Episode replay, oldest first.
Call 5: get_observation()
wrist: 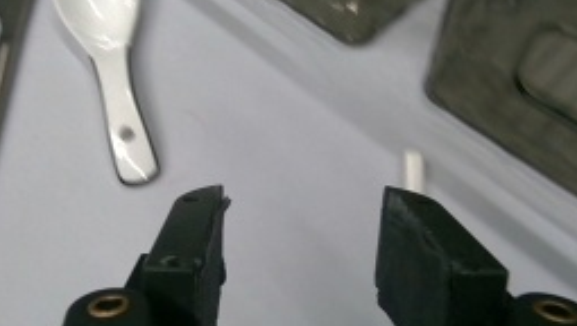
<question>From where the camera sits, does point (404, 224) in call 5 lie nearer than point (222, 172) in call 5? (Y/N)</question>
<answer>Y.</answer>
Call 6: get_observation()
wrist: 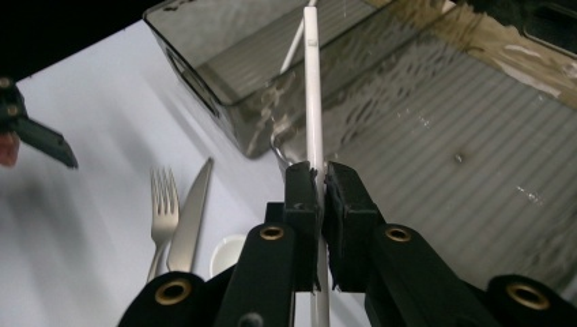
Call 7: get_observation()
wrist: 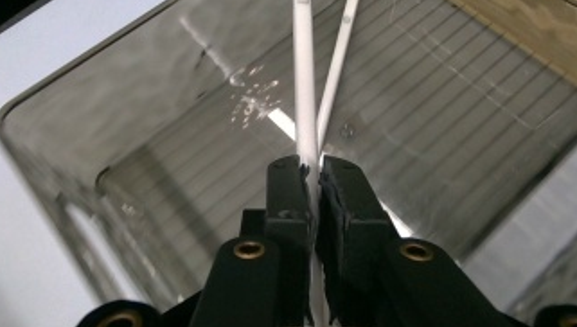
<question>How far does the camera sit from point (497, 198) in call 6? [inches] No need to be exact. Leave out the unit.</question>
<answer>9</answer>
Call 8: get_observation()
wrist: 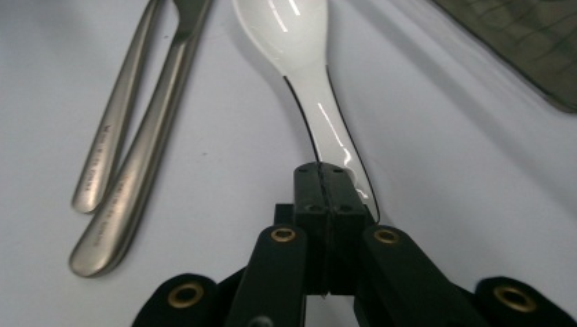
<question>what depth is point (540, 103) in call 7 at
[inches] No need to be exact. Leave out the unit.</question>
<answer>9</answer>
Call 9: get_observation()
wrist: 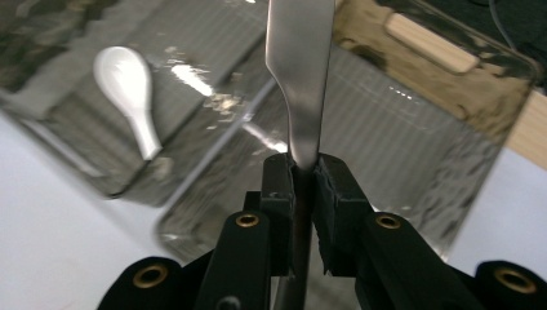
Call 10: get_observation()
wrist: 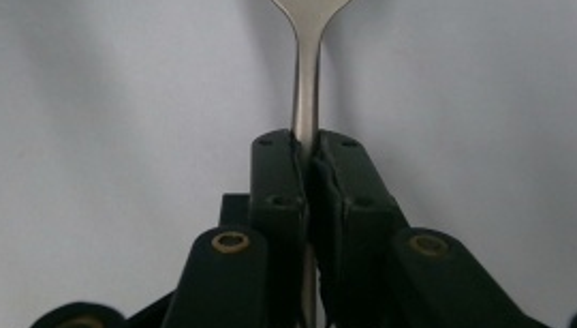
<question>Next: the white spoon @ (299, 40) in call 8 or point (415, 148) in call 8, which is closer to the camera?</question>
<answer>point (415, 148) in call 8</answer>
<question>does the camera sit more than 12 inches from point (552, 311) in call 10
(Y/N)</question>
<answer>N.</answer>
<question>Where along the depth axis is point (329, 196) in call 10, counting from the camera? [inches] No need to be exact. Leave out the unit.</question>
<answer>3</answer>
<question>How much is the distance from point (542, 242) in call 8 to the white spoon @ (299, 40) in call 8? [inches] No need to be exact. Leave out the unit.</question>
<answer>5</answer>
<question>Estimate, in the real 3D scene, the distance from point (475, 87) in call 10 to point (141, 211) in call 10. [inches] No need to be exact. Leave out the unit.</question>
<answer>4</answer>
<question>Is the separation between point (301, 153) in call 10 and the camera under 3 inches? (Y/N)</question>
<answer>N.</answer>
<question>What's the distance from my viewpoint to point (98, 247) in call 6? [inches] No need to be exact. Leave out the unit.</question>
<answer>10</answer>
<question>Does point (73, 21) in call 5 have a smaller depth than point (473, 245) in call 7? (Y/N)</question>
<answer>N.</answer>
